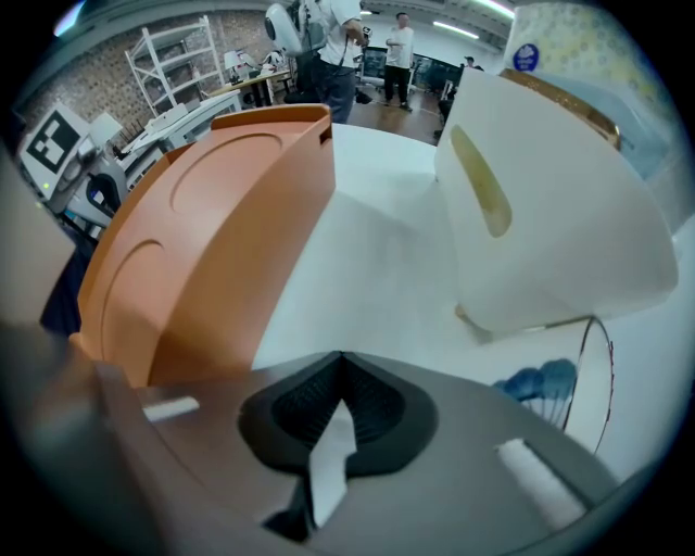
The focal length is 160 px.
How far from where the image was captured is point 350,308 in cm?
11.7

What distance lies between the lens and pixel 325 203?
149 millimetres

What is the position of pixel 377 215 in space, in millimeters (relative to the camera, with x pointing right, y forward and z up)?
(30, 148, 55)

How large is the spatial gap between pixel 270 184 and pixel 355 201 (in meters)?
0.094

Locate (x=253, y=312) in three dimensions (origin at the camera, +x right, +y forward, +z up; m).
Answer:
(-0.067, 0.109, -0.028)

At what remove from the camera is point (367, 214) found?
149mm

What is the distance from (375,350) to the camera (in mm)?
106

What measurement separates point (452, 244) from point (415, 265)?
0.160ft

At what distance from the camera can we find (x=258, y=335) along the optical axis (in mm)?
103

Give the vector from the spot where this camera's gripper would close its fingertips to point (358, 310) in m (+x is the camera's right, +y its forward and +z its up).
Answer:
(0.016, 0.010, 0.027)

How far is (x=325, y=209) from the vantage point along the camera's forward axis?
151 mm

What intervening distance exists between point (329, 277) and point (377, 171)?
0.469 ft

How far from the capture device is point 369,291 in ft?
0.399

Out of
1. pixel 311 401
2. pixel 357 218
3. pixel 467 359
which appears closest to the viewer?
pixel 311 401

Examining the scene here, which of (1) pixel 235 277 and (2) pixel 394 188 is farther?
(2) pixel 394 188

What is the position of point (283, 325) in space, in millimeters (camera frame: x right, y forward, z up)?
(-45, 111, -37)

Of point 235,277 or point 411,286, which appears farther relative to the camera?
point 411,286

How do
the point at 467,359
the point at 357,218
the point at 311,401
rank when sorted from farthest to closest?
the point at 357,218, the point at 467,359, the point at 311,401

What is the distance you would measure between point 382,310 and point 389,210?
9.7cm

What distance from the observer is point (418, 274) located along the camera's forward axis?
0.127 metres

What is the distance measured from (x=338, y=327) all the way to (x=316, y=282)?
3.7cm

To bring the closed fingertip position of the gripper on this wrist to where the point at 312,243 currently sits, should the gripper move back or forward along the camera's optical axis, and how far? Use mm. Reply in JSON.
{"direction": "forward", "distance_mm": 30}

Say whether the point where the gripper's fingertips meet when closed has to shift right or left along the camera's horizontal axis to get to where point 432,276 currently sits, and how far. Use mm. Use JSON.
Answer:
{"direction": "right", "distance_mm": 79}

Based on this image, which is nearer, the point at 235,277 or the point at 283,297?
the point at 235,277

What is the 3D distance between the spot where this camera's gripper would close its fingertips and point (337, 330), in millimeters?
14

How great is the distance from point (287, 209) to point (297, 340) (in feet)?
0.292

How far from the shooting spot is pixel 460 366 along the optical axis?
10.0 centimetres
